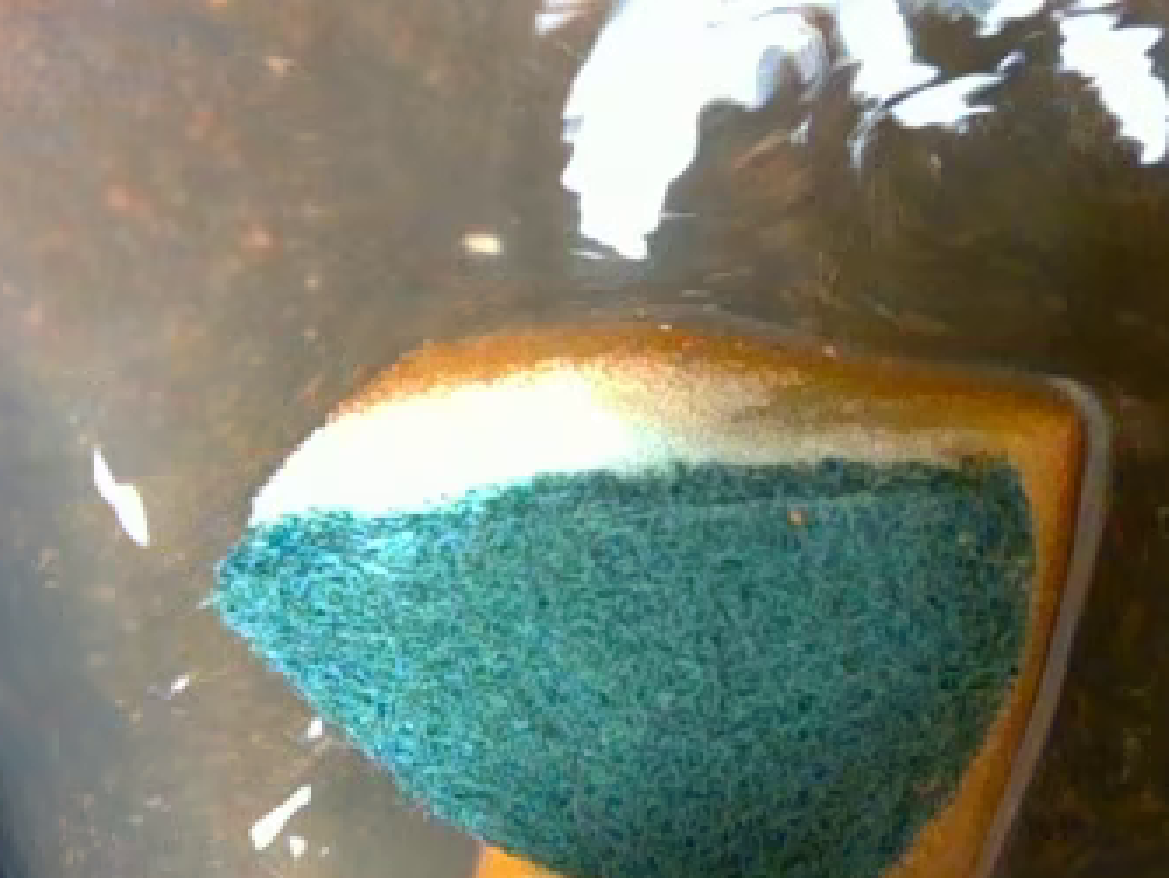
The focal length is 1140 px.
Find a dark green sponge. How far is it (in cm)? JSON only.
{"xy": [666, 669], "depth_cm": 7.5}
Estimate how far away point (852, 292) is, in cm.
8.7
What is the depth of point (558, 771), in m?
0.08
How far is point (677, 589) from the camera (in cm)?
7.4
